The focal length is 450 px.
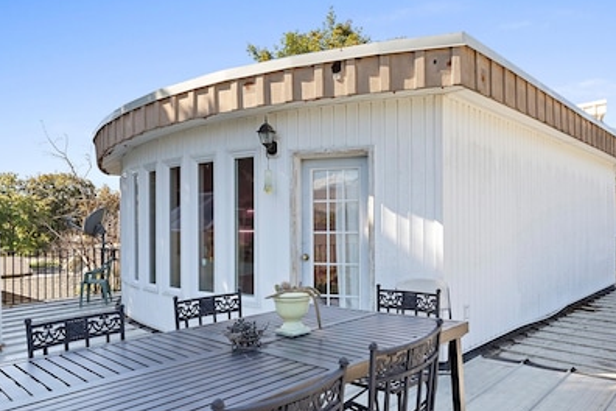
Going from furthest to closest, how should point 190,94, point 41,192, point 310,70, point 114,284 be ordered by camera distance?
point 41,192 > point 114,284 > point 190,94 > point 310,70

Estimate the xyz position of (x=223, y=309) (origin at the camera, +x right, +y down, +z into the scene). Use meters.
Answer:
(-0.59, 0.73, 3.16)

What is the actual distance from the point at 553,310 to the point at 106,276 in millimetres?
7796

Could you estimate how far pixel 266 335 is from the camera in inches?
90.7

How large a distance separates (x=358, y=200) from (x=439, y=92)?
123cm

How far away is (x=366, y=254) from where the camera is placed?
174 inches

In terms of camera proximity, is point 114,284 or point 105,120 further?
point 114,284

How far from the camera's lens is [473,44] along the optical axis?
3.68 meters

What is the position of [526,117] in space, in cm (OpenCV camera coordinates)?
(241, -96, 498)

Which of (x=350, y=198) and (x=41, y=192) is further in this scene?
(x=41, y=192)

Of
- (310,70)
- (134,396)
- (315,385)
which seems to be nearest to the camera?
(315,385)

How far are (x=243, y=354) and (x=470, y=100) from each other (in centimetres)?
343

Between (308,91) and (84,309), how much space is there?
591 centimetres

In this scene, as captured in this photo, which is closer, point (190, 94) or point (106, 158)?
point (190, 94)

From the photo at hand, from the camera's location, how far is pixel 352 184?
4576 millimetres

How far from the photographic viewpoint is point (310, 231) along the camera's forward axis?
4.70 meters

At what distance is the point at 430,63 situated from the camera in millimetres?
3682

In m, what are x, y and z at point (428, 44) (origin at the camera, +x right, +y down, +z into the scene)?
(0.96, -1.26, 3.68)

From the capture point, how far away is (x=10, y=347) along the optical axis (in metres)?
5.19

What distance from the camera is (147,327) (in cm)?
622

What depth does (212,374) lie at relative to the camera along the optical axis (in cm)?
170

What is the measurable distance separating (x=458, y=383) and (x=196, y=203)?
419 cm

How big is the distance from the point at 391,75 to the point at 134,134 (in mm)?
3464
